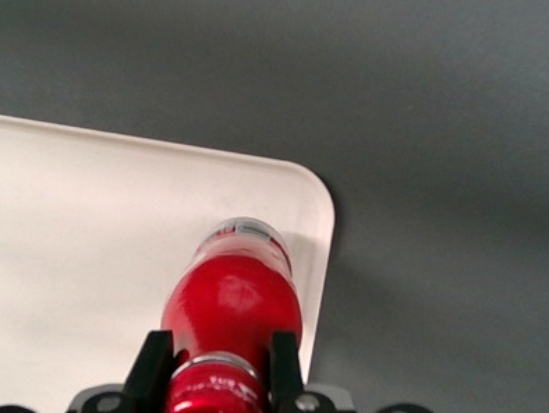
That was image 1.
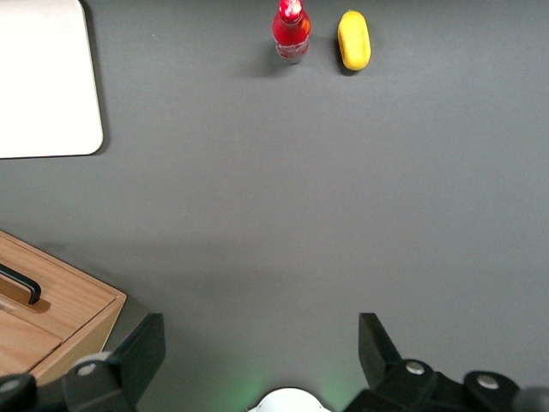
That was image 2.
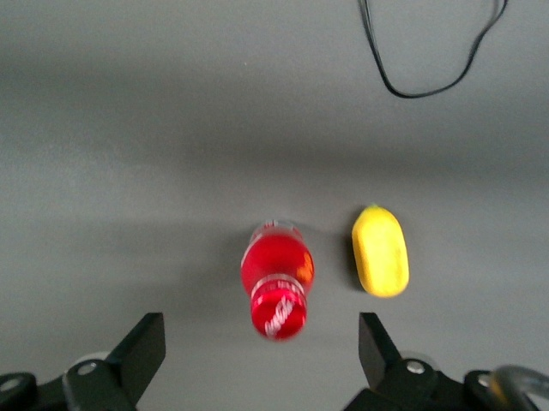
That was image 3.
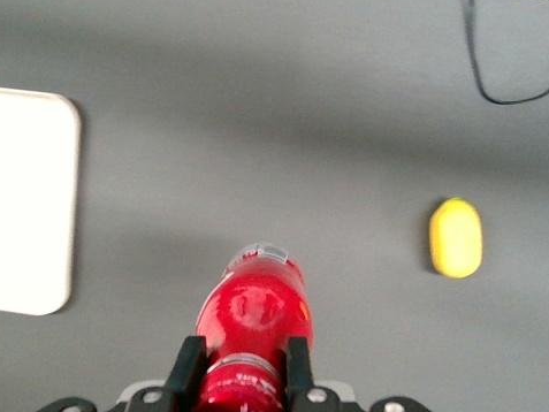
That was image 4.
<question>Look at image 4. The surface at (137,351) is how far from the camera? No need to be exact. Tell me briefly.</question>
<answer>0.54 metres from the camera.</answer>
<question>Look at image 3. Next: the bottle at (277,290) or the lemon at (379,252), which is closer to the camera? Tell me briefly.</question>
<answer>The bottle is nearer the lens.</answer>
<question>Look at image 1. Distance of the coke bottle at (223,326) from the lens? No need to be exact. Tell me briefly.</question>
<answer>Somewhere near 0.15 metres.</answer>
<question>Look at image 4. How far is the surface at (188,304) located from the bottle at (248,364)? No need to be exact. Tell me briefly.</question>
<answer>Estimated: 0.42 metres.</answer>
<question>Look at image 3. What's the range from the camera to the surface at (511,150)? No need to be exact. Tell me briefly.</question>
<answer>Estimated at 0.34 metres.</answer>
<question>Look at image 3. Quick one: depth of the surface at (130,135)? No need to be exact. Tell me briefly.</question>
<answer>Approximately 0.32 metres.</answer>
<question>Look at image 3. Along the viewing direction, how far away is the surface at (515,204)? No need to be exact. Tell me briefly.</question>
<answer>Estimated at 0.34 metres.</answer>
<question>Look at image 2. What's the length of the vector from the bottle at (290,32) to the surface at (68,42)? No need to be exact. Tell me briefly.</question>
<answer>I'd say 0.40 metres.</answer>
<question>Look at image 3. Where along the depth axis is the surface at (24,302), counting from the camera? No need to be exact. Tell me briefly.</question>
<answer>0.33 metres, roughly.</answer>
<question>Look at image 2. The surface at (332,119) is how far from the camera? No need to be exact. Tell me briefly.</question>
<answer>It's about 0.57 metres away.</answer>
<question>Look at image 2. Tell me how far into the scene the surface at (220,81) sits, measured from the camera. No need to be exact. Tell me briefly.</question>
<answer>It's roughly 0.56 metres from the lens.</answer>
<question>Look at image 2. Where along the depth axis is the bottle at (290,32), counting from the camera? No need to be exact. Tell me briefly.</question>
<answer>The depth is 0.41 metres.</answer>
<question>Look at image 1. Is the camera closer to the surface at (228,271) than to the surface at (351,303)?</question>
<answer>Yes.</answer>
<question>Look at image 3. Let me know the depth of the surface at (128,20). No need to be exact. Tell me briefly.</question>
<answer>Estimated at 0.32 metres.</answer>
